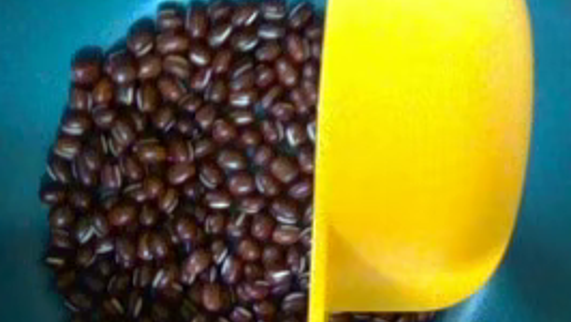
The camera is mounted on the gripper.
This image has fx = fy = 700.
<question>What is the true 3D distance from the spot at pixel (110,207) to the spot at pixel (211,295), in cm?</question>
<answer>~3.5 centimeters.</answer>
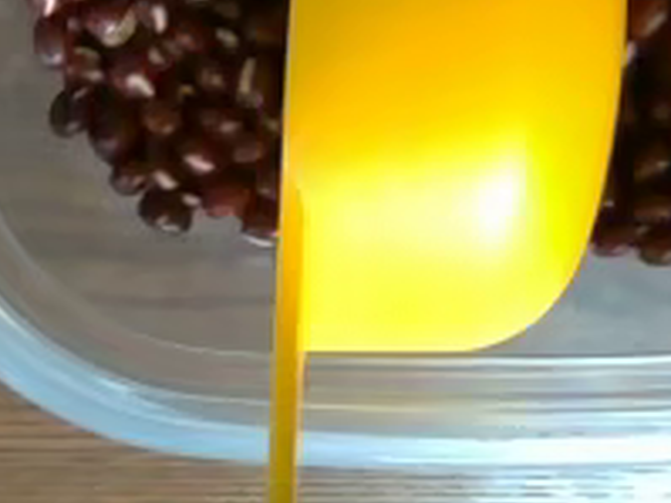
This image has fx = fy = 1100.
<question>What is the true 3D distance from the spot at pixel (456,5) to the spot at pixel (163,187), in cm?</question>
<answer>~6.3 centimeters.</answer>
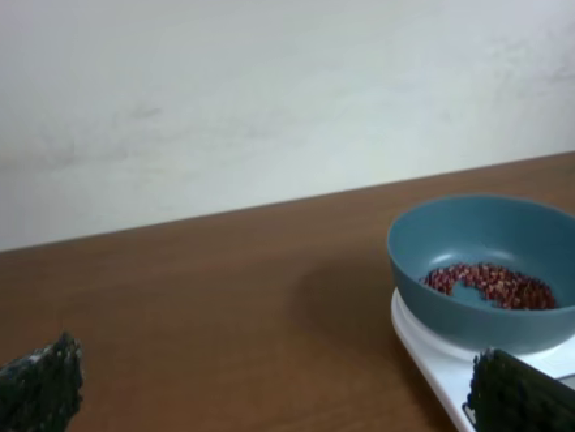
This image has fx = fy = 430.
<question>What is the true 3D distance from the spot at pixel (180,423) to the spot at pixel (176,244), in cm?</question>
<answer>~29.1 centimeters.</answer>
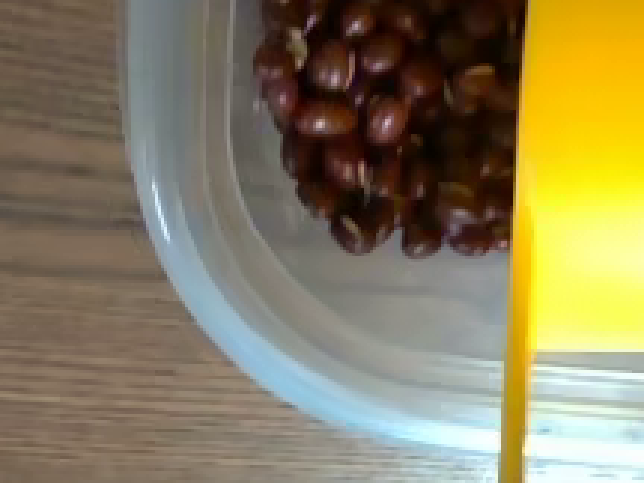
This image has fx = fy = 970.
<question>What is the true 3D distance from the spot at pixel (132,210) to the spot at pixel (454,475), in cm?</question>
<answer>~8.8 centimeters.</answer>
